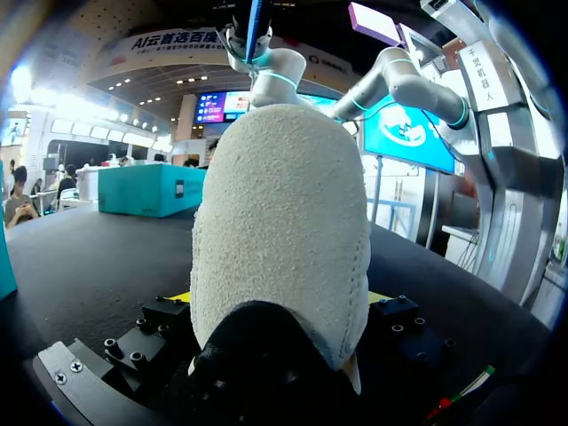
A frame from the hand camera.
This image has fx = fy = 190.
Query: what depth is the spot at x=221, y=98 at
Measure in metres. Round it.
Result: 5.7
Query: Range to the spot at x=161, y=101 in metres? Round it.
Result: 5.0
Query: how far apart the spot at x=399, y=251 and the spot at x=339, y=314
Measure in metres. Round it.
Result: 0.3
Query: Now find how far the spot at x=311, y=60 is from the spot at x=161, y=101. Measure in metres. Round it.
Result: 5.5
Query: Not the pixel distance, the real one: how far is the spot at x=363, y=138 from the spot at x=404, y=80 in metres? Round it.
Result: 1.2
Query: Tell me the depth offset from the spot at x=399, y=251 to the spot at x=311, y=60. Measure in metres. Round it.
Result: 3.9
